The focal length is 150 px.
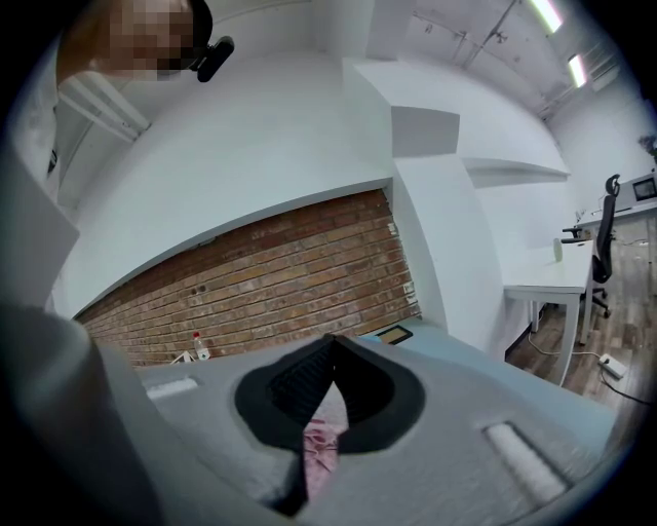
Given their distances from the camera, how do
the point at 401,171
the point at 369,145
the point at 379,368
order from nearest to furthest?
1. the point at 379,368
2. the point at 401,171
3. the point at 369,145

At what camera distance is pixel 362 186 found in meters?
0.66

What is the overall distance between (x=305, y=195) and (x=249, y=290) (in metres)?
0.52

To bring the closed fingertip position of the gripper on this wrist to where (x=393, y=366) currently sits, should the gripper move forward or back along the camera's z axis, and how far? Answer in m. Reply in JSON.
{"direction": "back", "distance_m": 0.043}

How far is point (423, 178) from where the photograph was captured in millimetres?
570

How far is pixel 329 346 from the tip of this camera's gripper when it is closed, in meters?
0.01

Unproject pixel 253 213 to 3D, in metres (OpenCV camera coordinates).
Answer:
(-0.327, -0.190, 0.597)

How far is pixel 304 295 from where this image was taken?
27.94 inches

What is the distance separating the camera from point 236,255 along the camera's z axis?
711mm

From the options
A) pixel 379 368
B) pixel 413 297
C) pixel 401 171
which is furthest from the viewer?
pixel 413 297

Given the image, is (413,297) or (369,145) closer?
(369,145)

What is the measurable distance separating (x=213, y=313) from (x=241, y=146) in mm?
876

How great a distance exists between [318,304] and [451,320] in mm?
585

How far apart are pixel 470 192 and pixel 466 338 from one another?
0.68 m

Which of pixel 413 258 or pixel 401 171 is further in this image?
pixel 413 258

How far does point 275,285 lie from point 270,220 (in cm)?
31.9

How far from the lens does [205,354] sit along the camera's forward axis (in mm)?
592

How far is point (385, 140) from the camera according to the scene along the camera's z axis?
0.55 meters

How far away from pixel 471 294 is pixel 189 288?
1.42 m

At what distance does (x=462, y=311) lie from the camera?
525 millimetres

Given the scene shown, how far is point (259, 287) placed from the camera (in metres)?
0.70

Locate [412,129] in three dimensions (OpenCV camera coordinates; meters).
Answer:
(0.338, -0.536, 0.494)

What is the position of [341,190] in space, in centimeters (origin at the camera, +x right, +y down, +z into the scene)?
(4.4, -29.6, 64.2)

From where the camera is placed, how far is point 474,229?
0.55 m

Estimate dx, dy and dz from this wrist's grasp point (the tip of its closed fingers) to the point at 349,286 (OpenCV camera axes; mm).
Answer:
(94, 77, 614)

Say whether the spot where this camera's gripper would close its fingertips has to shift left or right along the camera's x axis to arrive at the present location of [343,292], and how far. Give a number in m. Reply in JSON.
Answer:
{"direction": "right", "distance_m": 0.065}

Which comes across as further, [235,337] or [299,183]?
[235,337]
